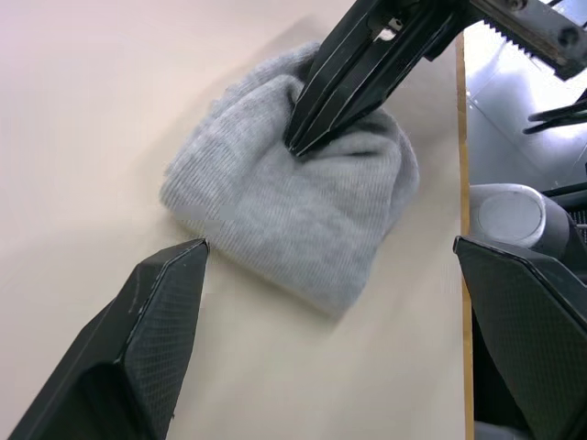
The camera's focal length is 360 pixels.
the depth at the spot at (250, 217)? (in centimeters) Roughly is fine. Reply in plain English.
The spot at (250, 217) sits 12 cm from the camera.
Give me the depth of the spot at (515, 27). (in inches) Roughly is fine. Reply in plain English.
The distance between the lens and the spot at (515, 27) is 5 in.
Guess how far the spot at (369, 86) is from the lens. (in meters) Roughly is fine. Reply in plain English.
In this image, the depth of the spot at (369, 86) is roughly 0.13 m.
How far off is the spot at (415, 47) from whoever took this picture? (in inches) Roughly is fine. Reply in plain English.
The spot at (415, 47) is at a depth of 5 in.
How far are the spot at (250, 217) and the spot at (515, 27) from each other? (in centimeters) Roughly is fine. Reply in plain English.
The distance from the spot at (250, 217) to the spot at (515, 27) is 11 cm.
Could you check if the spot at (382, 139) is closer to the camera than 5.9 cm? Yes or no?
no
